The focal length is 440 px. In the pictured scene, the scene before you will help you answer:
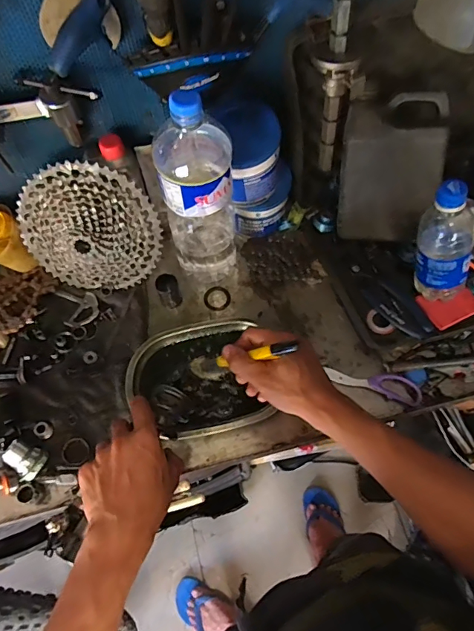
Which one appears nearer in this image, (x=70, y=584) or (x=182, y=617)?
(x=70, y=584)

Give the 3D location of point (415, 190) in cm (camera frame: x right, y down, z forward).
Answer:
(23.8, -16.7, 59.2)

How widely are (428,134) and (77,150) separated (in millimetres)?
452

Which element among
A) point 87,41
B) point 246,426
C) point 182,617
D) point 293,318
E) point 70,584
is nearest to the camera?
point 70,584

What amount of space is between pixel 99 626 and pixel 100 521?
0.256 ft

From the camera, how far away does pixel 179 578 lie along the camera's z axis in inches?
49.78

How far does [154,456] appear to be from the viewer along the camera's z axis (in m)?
0.43

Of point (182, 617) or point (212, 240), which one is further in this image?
point (182, 617)

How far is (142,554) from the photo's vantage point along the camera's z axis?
382 millimetres

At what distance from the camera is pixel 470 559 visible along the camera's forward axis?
0.39 m

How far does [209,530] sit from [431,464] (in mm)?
1071

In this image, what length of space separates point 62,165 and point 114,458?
378 mm

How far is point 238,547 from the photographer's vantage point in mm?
1305

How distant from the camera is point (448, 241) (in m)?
0.54

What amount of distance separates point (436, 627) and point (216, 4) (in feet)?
1.81

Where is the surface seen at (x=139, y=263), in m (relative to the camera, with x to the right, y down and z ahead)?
(-0.144, -0.076, 0.655)

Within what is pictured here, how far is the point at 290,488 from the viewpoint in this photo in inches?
52.42

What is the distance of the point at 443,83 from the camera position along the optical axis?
0.65 metres

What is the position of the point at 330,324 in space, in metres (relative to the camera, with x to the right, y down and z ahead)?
(0.139, 0.013, 0.656)

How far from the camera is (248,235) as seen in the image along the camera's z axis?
721 mm

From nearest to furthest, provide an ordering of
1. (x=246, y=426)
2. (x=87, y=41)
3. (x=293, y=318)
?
1. (x=87, y=41)
2. (x=246, y=426)
3. (x=293, y=318)

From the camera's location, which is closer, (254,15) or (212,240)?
(254,15)

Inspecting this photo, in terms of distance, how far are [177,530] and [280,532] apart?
0.30 metres
